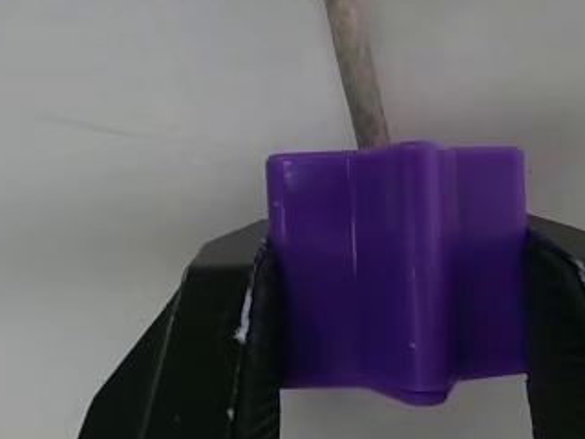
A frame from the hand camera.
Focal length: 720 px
<question>Guess how far the block at column 395, row 266 is from the lens. Give it in m.</question>
<answer>0.081 m</answer>
<question>how far away is the spot at pixel column 291, row 77 from the camera in this shot
Give it in m.</question>
<answer>0.103 m</answer>
<question>What depth would a depth sensor at the camera report for the spot at pixel column 331, row 52 (m)?</question>
<answer>0.103 m</answer>
<question>The spot at pixel column 180, row 75 closer than 0.22 m to the lens? (yes/no)</question>
<answer>Yes</answer>
